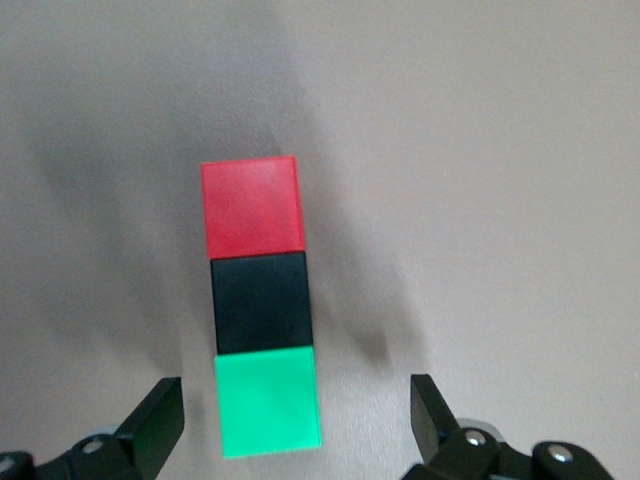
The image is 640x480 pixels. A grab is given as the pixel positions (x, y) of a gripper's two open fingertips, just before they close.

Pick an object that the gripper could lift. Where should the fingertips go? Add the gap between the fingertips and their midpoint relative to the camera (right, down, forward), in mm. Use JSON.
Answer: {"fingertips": [[200, 303], [336, 290]], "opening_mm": 55, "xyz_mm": [-22, 22, 156]}

